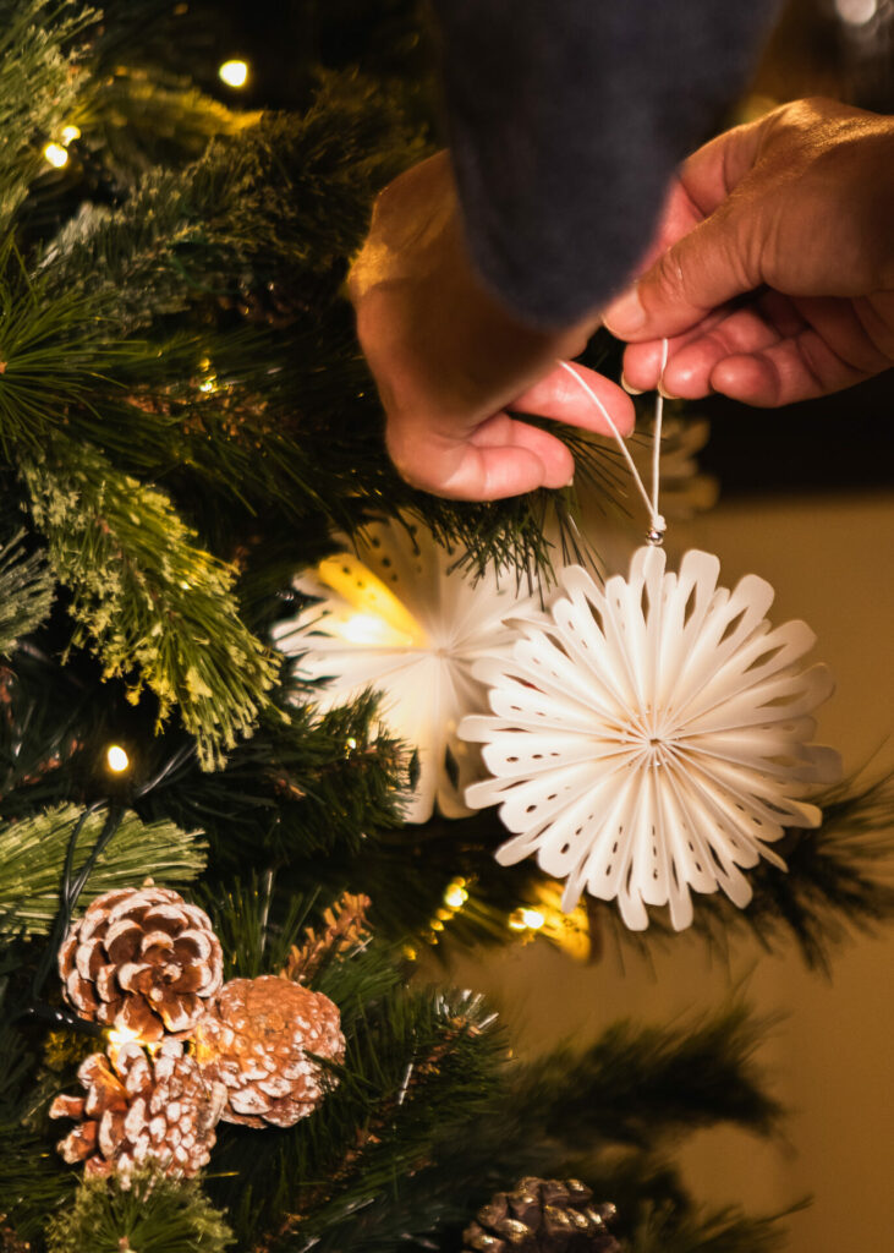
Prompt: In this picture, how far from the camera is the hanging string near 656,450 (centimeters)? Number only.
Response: 41.7

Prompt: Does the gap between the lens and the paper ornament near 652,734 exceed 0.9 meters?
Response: no

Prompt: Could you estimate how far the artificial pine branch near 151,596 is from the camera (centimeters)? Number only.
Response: 37.0

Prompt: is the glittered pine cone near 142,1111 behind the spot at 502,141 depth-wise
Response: yes

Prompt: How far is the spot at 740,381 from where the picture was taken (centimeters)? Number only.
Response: 40.7

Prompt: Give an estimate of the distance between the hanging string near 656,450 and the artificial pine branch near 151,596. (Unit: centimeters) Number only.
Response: 14.7

